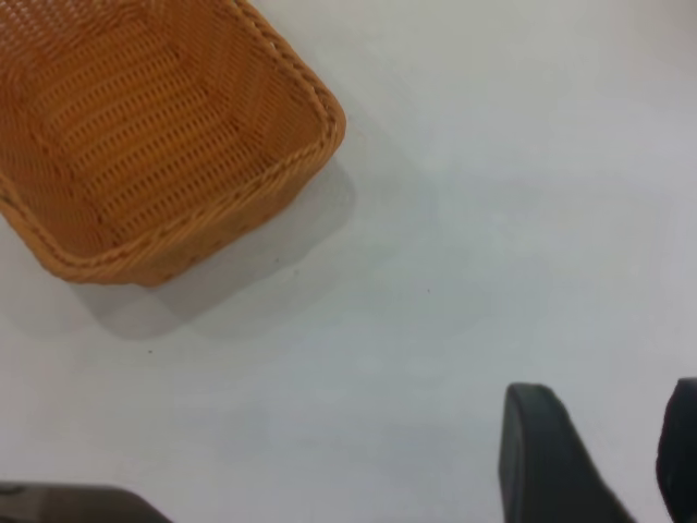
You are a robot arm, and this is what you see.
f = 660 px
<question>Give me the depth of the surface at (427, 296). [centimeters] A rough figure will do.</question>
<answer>Roughly 45cm from the viewpoint.</answer>
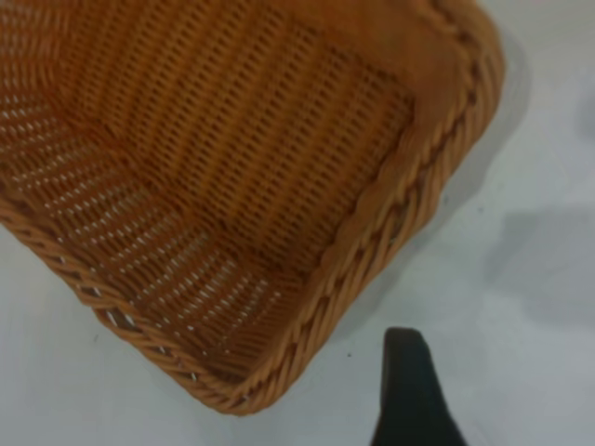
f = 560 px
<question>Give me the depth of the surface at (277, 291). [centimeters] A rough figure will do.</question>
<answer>Roughly 31cm from the viewpoint.</answer>
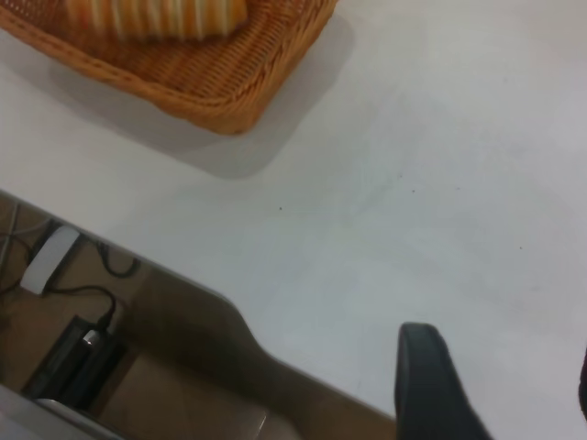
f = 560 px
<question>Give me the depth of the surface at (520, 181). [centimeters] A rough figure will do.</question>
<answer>Roughly 45cm from the viewpoint.</answer>
